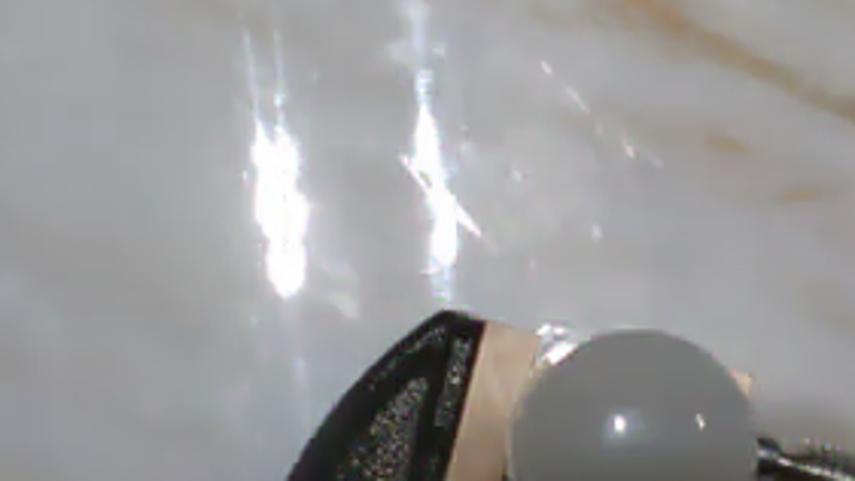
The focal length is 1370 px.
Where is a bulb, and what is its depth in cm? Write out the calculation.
Pixel: (634, 412)
Opposite edges: (509, 452), (753, 452)
Size in the image = 753 - 509 = 244 px
Physical size ≈ 4.7 cm
Depth = focal length * physical size / size in the image = 1370 * 4.7 / 244 = 26.4 cm
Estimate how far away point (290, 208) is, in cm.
37.5
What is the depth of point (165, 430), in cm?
37.6
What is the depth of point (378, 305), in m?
0.376
